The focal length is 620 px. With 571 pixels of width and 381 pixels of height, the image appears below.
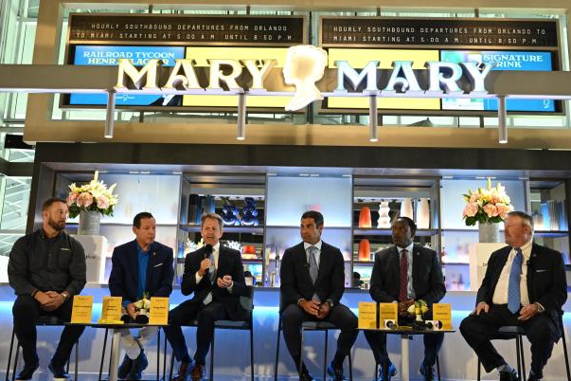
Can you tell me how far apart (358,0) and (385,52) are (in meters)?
0.71

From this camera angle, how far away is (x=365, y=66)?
414 centimetres

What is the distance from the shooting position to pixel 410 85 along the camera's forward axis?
406cm

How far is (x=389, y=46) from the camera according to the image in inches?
253

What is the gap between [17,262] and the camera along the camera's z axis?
4496 mm

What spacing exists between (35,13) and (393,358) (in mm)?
9746

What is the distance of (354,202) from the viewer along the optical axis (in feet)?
23.5

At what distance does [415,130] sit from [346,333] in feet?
9.12

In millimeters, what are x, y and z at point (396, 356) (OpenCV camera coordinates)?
(930, 1390, 5214)

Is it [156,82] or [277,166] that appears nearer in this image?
[156,82]

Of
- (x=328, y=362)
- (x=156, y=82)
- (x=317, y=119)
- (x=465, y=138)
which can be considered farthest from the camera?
(x=317, y=119)

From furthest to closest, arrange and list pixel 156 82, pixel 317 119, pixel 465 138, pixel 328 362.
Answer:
1. pixel 317 119
2. pixel 465 138
3. pixel 328 362
4. pixel 156 82

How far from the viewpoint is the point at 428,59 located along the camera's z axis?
21.1 feet

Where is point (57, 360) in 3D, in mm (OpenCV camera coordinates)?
(-1526, 1139, 4278)

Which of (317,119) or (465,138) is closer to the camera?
(465,138)

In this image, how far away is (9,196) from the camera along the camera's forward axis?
12437 millimetres

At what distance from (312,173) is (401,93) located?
2868 mm

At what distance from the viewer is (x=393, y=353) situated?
5234 mm

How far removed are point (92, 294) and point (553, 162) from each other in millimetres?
4724

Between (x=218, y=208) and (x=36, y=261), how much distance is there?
2870 mm

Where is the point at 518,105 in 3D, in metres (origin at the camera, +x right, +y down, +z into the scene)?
(2.32, -0.84, 6.11)

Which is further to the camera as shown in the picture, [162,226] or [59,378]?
[162,226]

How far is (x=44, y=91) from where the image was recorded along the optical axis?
4.32 metres
